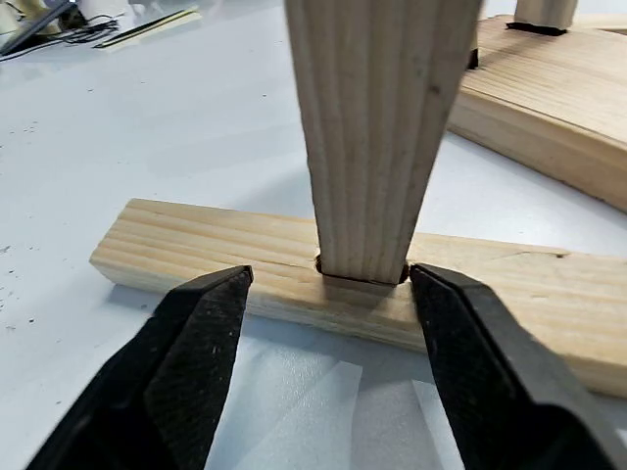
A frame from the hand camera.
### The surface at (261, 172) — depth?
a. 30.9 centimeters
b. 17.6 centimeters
b

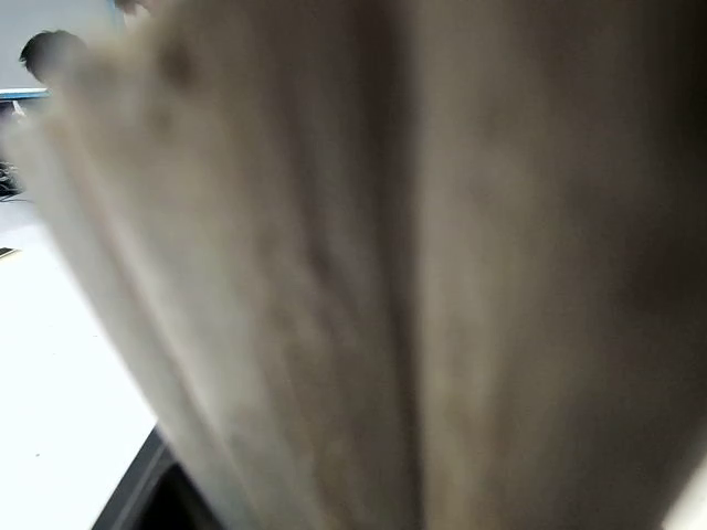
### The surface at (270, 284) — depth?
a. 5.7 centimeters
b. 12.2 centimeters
a

